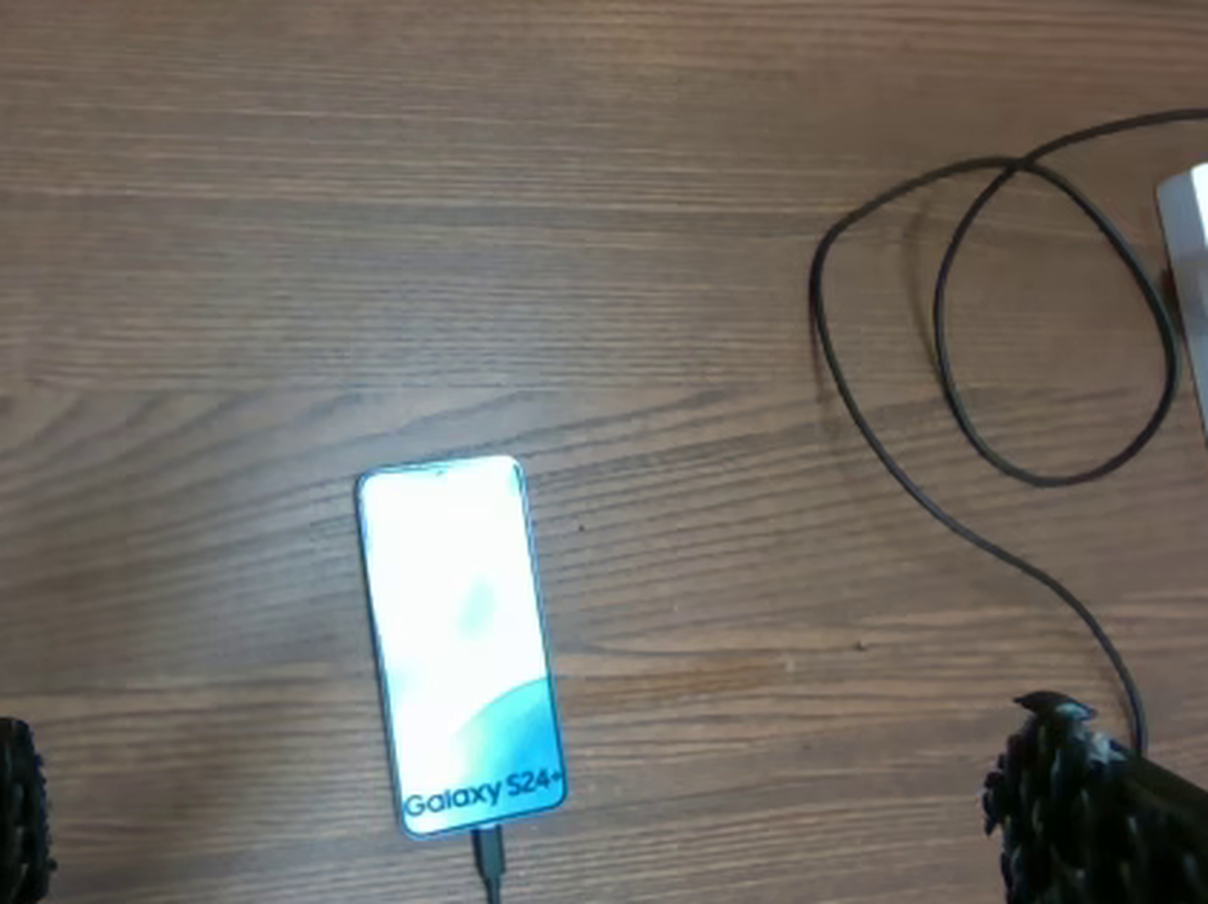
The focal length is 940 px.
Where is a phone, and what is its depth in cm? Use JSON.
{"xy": [446, 523], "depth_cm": 41.7}
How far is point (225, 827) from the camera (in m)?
0.382
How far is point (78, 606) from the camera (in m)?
0.381
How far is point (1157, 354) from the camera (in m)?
0.551
